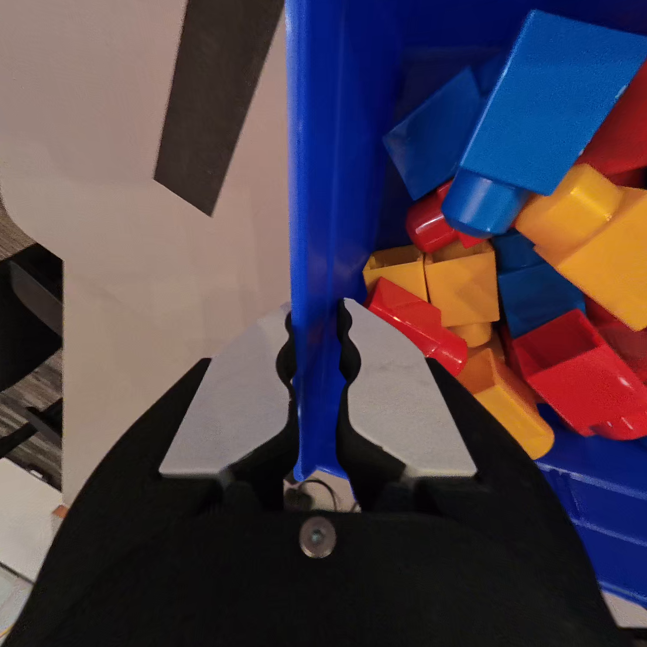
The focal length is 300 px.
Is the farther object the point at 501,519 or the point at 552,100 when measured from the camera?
the point at 552,100

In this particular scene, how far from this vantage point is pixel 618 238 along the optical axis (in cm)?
10.7

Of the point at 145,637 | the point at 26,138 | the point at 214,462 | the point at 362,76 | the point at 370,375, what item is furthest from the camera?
the point at 26,138

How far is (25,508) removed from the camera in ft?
10.521

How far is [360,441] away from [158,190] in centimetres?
23.0

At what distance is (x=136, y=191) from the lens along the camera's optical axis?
221 millimetres

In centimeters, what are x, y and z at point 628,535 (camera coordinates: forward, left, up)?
(14.2, -14.5, -10.1)

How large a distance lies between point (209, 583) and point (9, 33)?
1.045 ft

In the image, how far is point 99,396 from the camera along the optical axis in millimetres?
510

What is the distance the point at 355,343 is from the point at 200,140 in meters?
0.173

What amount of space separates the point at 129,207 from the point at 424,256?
0.730 feet

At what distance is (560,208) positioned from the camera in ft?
0.365

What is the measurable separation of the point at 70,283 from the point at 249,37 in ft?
1.213

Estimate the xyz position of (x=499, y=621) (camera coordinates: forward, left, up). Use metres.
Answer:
(0.040, -0.024, -0.041)

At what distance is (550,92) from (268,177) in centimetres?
14.1

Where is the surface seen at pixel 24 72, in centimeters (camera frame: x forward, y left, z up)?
(19.8, 19.7, 16.6)

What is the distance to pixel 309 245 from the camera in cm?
10.2

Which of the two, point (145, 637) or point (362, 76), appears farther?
point (362, 76)

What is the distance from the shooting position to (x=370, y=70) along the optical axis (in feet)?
0.372

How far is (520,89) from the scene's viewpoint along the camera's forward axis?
3.84 inches

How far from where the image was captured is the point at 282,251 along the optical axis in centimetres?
21.1

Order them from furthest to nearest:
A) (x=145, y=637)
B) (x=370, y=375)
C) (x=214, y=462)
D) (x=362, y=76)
(x=362, y=76) → (x=370, y=375) → (x=214, y=462) → (x=145, y=637)

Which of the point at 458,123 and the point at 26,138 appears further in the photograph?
the point at 26,138
